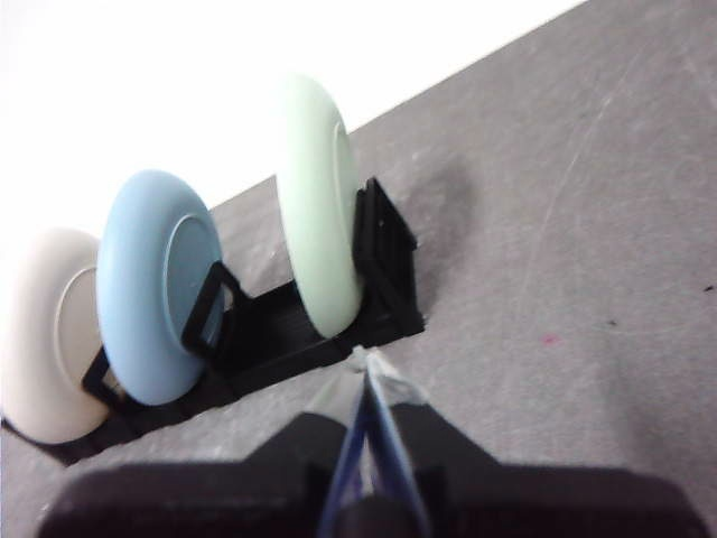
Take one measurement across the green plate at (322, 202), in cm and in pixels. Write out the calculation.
Real size ~ 17.8 cm
Edges: (308, 76), (332, 337)
Size in pixels = sqrt((332 - 308)**2 + (337 - 76)**2) = 262 px
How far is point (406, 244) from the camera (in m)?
0.447
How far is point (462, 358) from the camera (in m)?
0.340
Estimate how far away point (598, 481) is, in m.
0.056
